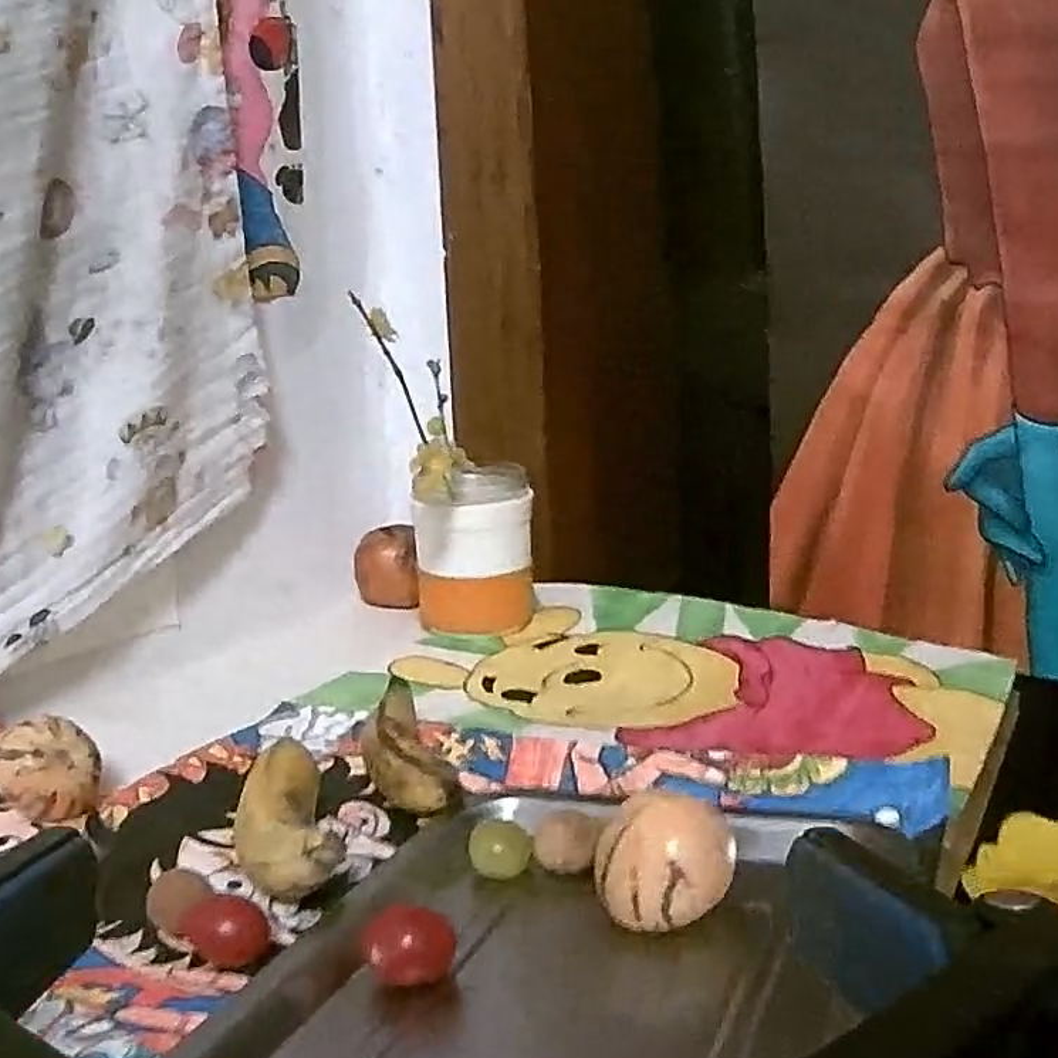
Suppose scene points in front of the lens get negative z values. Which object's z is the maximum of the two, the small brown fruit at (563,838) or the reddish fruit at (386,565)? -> The small brown fruit.
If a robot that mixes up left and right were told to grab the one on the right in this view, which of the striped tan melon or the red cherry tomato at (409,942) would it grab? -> The red cherry tomato.
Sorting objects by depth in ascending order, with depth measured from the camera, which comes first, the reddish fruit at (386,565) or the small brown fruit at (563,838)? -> The small brown fruit.
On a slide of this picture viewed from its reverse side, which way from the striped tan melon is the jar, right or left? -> Right.
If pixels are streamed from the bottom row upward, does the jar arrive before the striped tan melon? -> No.
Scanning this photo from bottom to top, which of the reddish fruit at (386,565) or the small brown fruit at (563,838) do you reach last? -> The reddish fruit.
